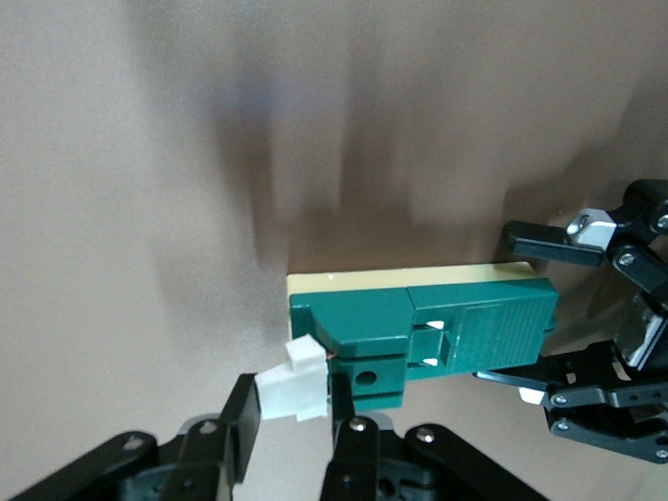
- I'd like the distance from the camera to pixel (406, 37).
A) 29.6 centimetres B) 14.4 centimetres
- B) 14.4 centimetres
- How far does pixel (176, 334) lie from the point of view of this shot?
A) 19.3 centimetres B) 12.6 centimetres C) 8.2 centimetres
- A) 19.3 centimetres
- How much distance separates the camera from pixel (419, 374)?
A) 18.2 centimetres B) 39.3 centimetres
- A) 18.2 centimetres
- Say how far pixel (176, 334) is from pixel (239, 432).
A) 15.1 centimetres B) 9.3 centimetres
- B) 9.3 centimetres
- How far off is pixel (468, 227) from whoever took this picture?
A) 8.9 centimetres B) 12.8 centimetres C) 6.2 centimetres D) 18.5 centimetres
- D) 18.5 centimetres
- Does the camera see pixel (191, 210) from a shorter distance than pixel (239, 432)?
A) Yes B) No
- B) No
- need distance pixel (419, 374) to pixel (406, 37)
A) 13.8 centimetres B) 7.7 centimetres
- A) 13.8 centimetres
- Can you tell if pixel (317, 477) is more than 20 centimetres away from the camera?
A) No B) Yes
- B) Yes
